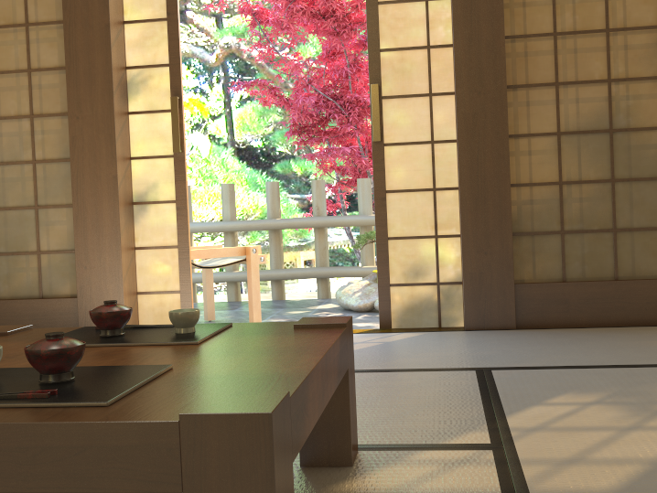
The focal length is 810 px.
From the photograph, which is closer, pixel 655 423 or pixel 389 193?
pixel 655 423

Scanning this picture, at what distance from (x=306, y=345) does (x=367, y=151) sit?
6.59m

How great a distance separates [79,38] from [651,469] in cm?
358

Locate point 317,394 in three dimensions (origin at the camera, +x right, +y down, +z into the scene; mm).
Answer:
(-19, 271, 1488)

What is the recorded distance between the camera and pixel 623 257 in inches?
160

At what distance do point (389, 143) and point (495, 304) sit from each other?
3.31ft

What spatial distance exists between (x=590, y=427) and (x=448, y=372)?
0.87 metres

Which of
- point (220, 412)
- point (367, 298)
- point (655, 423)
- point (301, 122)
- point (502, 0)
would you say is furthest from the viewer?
point (301, 122)

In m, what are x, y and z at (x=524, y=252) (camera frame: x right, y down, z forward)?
(1.00, 0.03, 4.13)

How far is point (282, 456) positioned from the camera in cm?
115

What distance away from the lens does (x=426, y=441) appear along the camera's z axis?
2158mm

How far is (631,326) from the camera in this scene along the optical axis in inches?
155

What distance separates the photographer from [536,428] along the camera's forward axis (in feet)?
7.32

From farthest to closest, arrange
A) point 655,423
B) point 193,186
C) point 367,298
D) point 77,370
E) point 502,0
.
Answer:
point 193,186 → point 367,298 → point 502,0 → point 655,423 → point 77,370

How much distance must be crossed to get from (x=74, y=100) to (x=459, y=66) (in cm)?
203

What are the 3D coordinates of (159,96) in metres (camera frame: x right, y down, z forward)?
(-0.93, -0.83, 4.47)

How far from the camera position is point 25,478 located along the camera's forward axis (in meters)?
1.15

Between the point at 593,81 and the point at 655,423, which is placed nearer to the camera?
the point at 655,423

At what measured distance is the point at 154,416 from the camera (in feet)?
3.76

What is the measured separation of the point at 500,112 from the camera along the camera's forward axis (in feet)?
13.2

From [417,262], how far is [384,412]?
1892 mm

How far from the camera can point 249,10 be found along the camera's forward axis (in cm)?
775

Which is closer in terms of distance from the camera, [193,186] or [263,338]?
[263,338]
